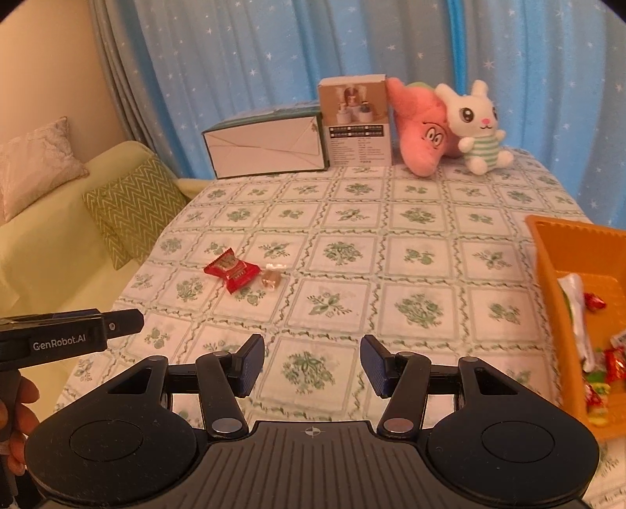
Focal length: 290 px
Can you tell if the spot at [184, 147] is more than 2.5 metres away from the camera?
No

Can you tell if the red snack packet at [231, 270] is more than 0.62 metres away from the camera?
No

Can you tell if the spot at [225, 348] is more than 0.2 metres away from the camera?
Yes

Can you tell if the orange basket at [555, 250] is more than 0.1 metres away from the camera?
Yes

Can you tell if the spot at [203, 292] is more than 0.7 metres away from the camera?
No

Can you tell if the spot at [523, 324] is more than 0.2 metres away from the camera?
Yes

